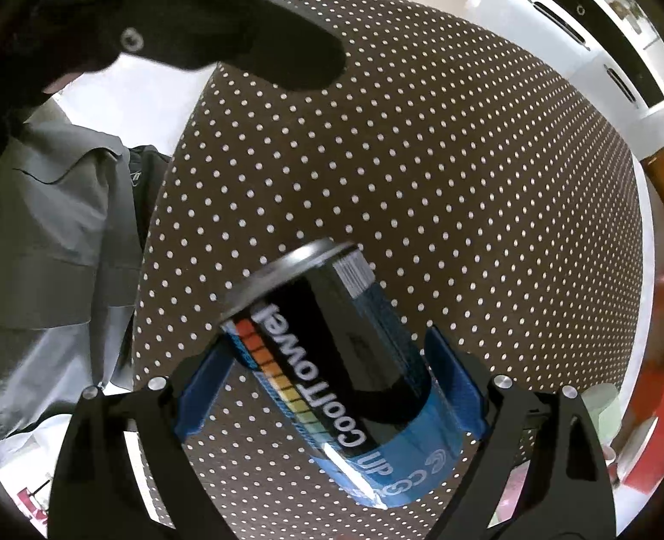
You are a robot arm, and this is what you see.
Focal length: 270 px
cup visible? Answer yes or no. -> Yes.
What depth would a depth sensor at the camera report for the brown polka-dot tablecloth at (457, 185)? Reply in plain English. Answer "unknown" if you can't see it. -> 14.6 centimeters from the camera.
